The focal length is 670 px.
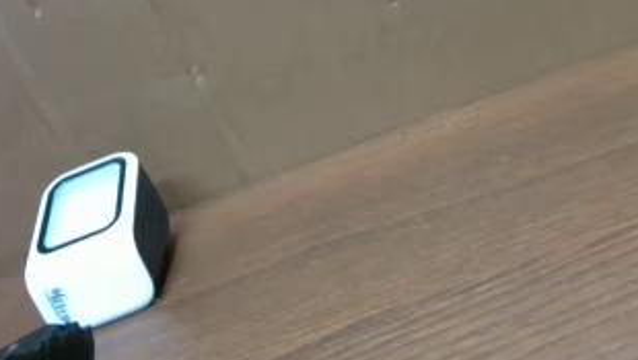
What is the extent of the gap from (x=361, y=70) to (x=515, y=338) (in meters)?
0.34

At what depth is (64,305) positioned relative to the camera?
1.796 ft

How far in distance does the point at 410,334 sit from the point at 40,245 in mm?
321

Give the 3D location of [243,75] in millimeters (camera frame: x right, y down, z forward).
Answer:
(-69, -100, 637)

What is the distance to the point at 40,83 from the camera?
649mm

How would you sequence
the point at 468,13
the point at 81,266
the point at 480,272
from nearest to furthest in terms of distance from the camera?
the point at 480,272 < the point at 81,266 < the point at 468,13

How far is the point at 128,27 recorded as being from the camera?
620 millimetres

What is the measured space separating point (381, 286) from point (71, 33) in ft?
1.24

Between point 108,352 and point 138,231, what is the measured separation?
0.301 ft

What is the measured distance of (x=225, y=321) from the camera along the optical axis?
0.49 m

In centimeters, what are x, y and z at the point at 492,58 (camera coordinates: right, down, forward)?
(16.7, -11.6, 61.7)

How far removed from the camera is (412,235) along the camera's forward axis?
0.48m

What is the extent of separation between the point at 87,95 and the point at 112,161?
86mm

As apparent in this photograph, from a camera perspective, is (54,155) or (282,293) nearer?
(282,293)

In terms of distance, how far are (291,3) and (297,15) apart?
1.2 cm

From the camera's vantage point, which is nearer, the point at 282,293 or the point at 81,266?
the point at 282,293

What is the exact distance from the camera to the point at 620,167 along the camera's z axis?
0.44 m

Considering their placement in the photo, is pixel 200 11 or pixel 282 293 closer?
pixel 282 293

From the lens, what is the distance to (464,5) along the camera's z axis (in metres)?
0.60

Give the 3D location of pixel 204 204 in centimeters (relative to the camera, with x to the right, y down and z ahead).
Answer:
(-11.0, 2.3, 68.9)

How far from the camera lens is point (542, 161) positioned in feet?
1.62

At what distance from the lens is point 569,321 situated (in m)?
0.35

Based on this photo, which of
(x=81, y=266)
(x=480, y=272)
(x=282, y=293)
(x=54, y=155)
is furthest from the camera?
(x=54, y=155)
